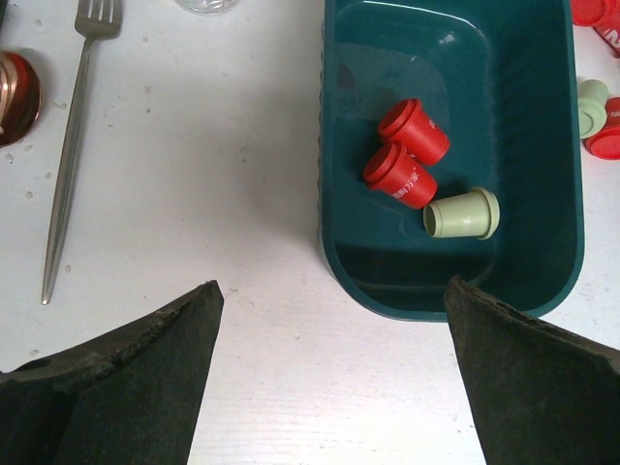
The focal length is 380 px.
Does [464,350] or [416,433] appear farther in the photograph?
[416,433]

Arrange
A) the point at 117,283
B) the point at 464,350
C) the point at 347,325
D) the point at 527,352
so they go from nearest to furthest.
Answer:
the point at 527,352 → the point at 464,350 → the point at 117,283 → the point at 347,325

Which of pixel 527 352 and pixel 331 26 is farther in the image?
pixel 331 26

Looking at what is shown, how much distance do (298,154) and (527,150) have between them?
16.2cm

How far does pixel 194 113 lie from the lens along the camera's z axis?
9.99 inches

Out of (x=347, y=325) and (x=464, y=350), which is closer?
(x=464, y=350)

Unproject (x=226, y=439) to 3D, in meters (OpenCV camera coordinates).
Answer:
(-0.054, 0.130, 0.238)

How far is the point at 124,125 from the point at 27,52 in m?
0.071

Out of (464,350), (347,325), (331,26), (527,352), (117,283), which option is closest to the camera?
(527,352)

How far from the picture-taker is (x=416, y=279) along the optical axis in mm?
272

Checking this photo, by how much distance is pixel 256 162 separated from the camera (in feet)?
0.851

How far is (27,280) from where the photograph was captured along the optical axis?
8.85 inches

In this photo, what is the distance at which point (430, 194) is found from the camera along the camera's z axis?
0.256m

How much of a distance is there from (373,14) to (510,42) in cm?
10.6

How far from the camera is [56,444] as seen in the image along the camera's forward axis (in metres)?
0.058

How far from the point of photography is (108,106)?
0.243 m

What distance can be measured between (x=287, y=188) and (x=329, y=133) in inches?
2.69

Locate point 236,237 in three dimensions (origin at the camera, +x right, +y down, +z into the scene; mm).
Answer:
(-49, 2, 252)

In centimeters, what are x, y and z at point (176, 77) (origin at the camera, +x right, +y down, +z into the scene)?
(-9.0, -10.5, 25.4)

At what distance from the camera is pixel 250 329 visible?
248mm

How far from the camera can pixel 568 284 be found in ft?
0.734

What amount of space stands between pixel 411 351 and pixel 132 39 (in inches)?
11.26
